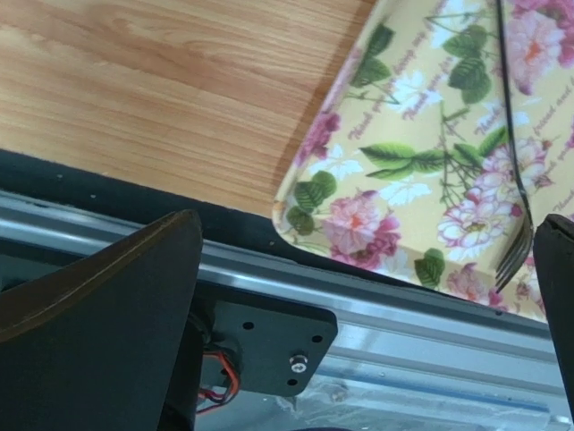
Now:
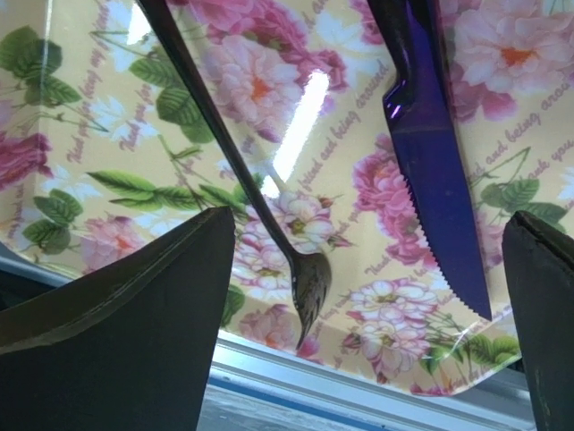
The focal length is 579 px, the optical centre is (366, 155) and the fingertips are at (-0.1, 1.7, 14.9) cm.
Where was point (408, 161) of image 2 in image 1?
out of view
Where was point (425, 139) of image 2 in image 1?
out of view
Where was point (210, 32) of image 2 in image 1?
[515, 10]
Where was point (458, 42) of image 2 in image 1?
out of view
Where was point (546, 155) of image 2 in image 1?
out of view
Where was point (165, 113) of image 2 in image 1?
[455, 80]
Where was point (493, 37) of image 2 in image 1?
out of view
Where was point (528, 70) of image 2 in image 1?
out of view
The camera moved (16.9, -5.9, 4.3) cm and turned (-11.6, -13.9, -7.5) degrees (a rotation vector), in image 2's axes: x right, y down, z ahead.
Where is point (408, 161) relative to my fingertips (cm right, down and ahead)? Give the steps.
Same point in image 1: out of view, so can't triangulate
Depth ≈ 17.7 cm
Right of the camera = (x − centre x) × depth / focal length = (408 − 366) × 17.7 / 579 = 1.3 cm
Down from the camera = (y − centre y) × depth / focal length = (161 − 155) × 17.7 / 579 = 0.2 cm
Offset = (right, down, depth) − fingertips = (1.3, 0.2, 17.7) − (-0.1, 1.7, 14.9) = (1.4, -1.5, 2.8) cm
Between the fingers? no
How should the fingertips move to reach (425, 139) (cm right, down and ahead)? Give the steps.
Same point in image 1: out of view, so can't triangulate
Depth ≈ 17.0 cm
Right of the camera = (x − centre x) × depth / focal length = (425 − 366) × 17.0 / 579 = 1.7 cm
Down from the camera = (y − centre y) × depth / focal length = (139 − 155) × 17.0 / 579 = -0.5 cm
Offset = (right, down, depth) − fingertips = (1.7, -0.5, 17.0) − (-0.1, 1.7, 14.9) = (1.8, -2.2, 2.1) cm
Between the fingers? no
